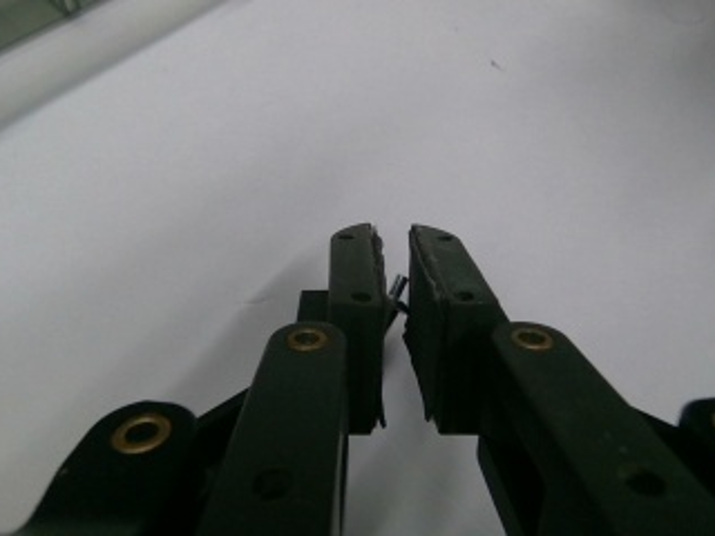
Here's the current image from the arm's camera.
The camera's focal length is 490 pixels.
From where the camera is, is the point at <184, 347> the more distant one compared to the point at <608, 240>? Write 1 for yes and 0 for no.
0
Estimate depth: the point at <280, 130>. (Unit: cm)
Estimated at 13.8cm.
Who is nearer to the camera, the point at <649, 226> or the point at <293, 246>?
It's the point at <293, 246>.
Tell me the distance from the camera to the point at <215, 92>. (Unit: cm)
Looks like 13.9cm.
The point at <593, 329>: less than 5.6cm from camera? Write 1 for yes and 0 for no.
0
